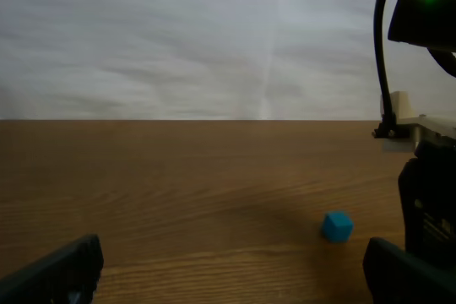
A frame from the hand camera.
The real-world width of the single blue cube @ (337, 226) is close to 3.9cm.
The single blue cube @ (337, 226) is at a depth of 34.1cm.
